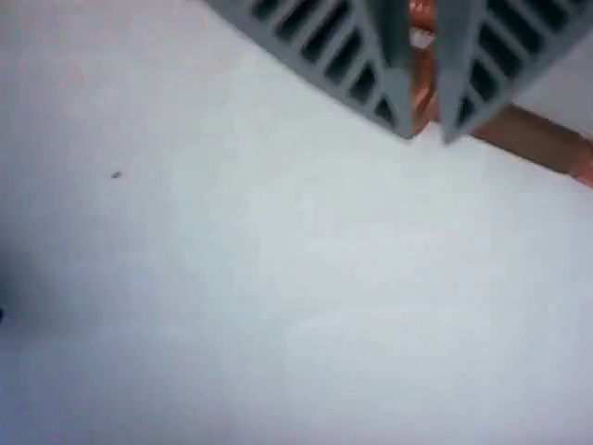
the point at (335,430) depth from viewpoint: 17 cm
